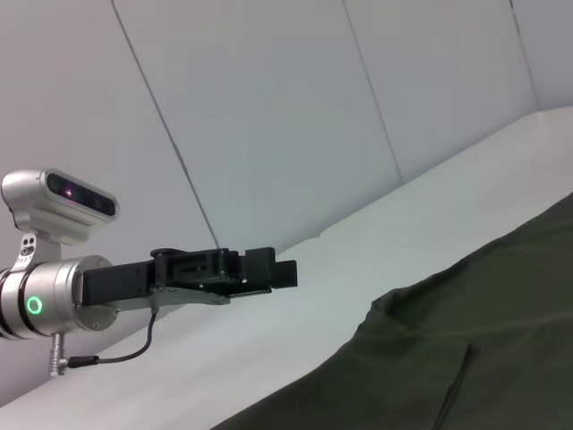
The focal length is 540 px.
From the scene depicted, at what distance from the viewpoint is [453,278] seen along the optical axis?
561 mm

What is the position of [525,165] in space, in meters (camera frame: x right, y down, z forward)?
(0.360, -0.080, 0.844)

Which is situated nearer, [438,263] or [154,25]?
[438,263]

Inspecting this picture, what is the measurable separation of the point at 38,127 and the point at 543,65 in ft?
3.110

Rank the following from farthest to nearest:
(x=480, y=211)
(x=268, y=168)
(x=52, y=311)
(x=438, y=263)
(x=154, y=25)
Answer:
1. (x=268, y=168)
2. (x=154, y=25)
3. (x=480, y=211)
4. (x=438, y=263)
5. (x=52, y=311)

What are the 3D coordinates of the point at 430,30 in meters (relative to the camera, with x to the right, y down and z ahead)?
(0.264, -0.357, 1.043)

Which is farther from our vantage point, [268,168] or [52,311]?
[268,168]

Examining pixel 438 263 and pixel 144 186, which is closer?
pixel 438 263

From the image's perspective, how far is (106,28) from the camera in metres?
0.786

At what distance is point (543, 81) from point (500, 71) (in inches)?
3.53

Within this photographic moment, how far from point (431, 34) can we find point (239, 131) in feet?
1.439

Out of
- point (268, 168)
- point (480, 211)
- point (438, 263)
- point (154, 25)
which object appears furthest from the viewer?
point (268, 168)

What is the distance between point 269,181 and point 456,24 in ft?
1.638

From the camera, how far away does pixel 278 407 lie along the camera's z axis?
1.464 ft

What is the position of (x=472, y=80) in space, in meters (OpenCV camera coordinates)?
(0.363, -0.275, 1.098)

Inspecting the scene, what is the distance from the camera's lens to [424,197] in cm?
89.0

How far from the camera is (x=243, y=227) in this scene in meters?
0.899

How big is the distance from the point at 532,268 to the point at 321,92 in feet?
1.767

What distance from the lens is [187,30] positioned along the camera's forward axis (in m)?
0.838

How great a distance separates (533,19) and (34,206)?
1.019 metres

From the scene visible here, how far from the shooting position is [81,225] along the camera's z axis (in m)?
0.465

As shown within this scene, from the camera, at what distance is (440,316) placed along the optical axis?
496mm

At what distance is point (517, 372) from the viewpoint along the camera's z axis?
1.253ft
